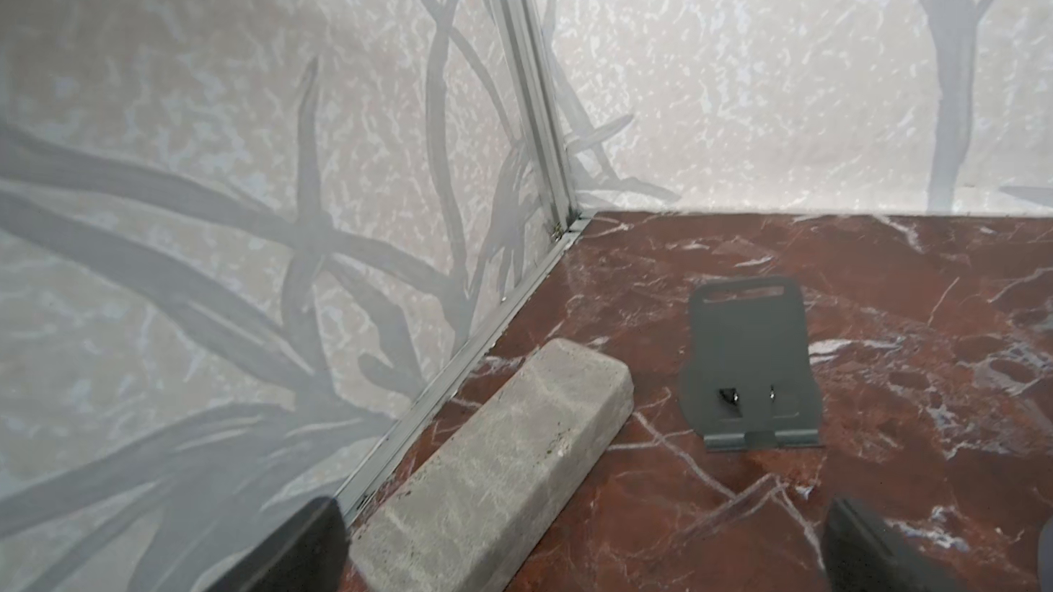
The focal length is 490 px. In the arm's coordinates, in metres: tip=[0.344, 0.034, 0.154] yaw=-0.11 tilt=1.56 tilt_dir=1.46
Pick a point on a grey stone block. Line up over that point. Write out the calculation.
Grey stone block: at (494, 490)
Where the gripper would land: below the image
Error right in the image ≈ -0.066 m
Error up in the image ≈ 0.104 m
Image right, in the arm's axes = (cos(yaw), sin(yaw)) = (cos(-0.11), sin(-0.11)) = (0.994, -0.110)
Image up, in the arm's axes = (-sin(yaw), cos(yaw)) = (0.110, 0.994)
Move = error right × image right + error up × image up = -0.066 × (0.994, -0.110) + 0.104 × (0.110, 0.994) = (-0.054, 0.111) m
New position = tip + move = (0.344, 0.034) + (-0.054, 0.111) = (0.290, 0.145) m
Length of the move = √((-0.054)² + 0.111²) = 0.123 m
Lined up before the move (within 0.02 m)? 0.123 ≥ 0.02, so no
